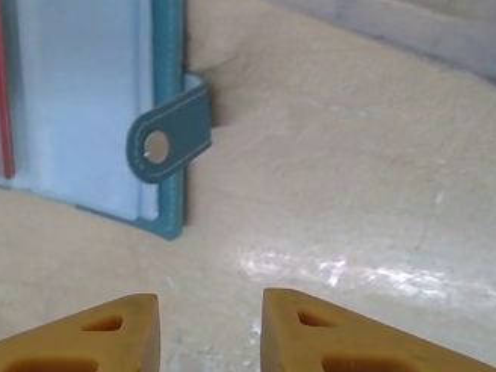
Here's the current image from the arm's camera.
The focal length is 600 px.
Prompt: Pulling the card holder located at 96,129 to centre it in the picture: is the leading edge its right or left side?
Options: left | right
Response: right

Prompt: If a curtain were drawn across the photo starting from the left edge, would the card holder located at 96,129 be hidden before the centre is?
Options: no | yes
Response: yes

